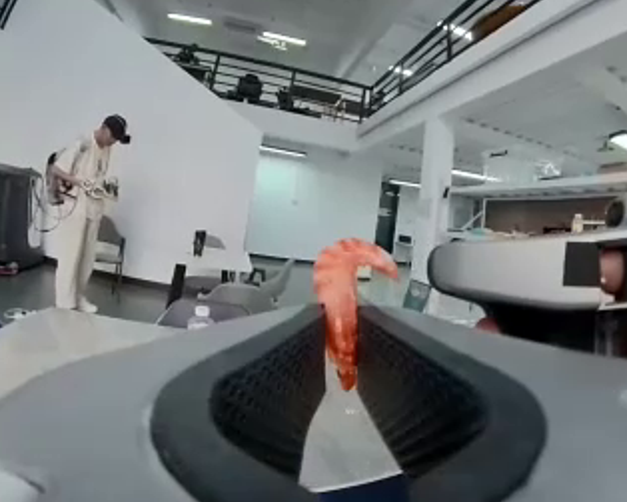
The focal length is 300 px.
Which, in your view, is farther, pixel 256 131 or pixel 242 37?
pixel 242 37

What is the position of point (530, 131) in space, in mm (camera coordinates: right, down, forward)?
(2899, -1449, 3189)

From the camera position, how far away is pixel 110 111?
2926 mm

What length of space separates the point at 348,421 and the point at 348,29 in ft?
26.526

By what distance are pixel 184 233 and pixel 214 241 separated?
70.2cm

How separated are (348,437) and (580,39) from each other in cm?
228.3

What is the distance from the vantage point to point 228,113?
10.701ft

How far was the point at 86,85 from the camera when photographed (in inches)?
109.84

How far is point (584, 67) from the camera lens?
128.5cm

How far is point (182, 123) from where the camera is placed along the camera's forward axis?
3152 millimetres

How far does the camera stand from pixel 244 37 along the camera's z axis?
272.41 inches

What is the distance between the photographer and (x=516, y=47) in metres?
1.598

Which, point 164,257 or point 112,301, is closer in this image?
point 112,301

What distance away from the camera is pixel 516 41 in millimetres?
1517

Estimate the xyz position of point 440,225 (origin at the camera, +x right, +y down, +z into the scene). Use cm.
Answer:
(125.1, -21.8, 284.6)

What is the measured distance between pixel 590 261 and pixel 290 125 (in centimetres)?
516.6

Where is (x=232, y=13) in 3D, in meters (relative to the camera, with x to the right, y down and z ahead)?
(-2.258, -5.866, 6.019)

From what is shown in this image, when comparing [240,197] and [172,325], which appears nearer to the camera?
[172,325]

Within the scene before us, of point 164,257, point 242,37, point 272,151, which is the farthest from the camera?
point 242,37

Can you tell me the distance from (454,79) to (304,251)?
174.66 inches

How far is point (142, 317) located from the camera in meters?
2.730

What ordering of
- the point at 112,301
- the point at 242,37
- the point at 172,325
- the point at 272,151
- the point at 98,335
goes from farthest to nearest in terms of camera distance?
the point at 242,37, the point at 272,151, the point at 112,301, the point at 172,325, the point at 98,335

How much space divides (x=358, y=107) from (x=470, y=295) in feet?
19.396
